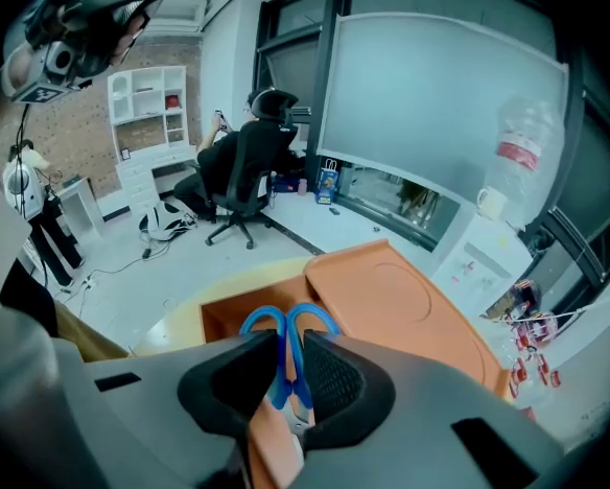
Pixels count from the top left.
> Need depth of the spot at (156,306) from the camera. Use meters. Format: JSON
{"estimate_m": 0.74}
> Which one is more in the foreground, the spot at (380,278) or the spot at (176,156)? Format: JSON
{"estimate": "spot at (380,278)"}
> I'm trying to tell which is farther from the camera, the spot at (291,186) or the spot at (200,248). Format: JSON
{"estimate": "spot at (291,186)"}
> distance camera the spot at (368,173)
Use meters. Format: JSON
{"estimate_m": 1.29}
